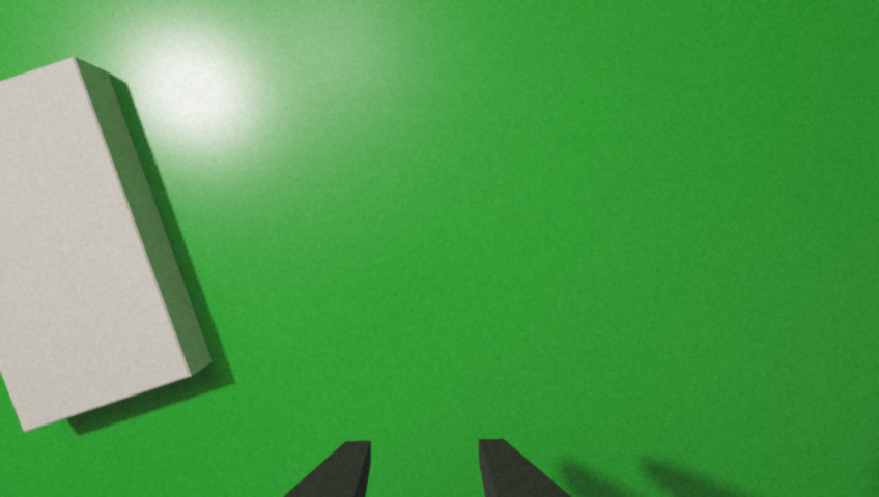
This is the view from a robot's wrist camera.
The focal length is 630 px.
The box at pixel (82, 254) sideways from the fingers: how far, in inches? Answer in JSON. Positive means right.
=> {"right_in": -5.8}
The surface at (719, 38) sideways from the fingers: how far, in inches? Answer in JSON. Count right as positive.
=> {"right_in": 5.6}
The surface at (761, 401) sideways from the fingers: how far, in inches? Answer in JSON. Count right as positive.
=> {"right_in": 6.5}
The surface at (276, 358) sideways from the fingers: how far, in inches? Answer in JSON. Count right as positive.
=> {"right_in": -2.8}
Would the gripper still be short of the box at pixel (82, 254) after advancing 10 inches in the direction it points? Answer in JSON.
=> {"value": false}
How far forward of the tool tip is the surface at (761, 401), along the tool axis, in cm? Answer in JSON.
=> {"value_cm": 14.1}
